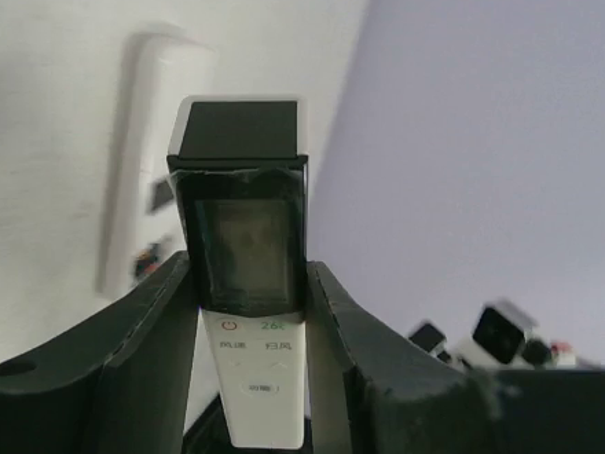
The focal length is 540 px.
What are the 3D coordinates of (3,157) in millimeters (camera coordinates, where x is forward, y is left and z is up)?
(178, 102, 24)

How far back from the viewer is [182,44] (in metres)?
0.272

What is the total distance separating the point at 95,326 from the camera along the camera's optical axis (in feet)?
0.301

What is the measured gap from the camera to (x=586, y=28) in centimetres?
77.4

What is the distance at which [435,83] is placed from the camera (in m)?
0.825

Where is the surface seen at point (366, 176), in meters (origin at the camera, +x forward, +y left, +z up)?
(0.865, -0.100, 0.080)

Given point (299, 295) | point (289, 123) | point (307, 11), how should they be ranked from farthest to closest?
1. point (307, 11)
2. point (299, 295)
3. point (289, 123)

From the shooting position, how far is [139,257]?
271mm

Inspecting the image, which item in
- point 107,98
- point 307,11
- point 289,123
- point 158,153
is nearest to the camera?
point 289,123

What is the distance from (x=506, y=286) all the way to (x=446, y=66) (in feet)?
1.135

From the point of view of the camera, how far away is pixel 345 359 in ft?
0.262

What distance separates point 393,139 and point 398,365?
0.796 m

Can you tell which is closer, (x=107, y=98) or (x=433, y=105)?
(x=107, y=98)

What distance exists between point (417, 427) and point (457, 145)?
82.8 centimetres

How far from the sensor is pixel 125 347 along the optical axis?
8.3 cm

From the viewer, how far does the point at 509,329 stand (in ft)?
1.471

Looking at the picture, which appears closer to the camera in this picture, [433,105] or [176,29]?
[176,29]

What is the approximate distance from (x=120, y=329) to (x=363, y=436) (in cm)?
5.1

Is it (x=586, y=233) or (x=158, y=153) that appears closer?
(x=158, y=153)

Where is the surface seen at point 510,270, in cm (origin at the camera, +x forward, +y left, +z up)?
(84.1, -31.4, -6.5)

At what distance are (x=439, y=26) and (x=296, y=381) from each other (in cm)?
76.0

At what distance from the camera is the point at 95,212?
0.249 meters

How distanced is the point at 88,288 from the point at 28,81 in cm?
11.7
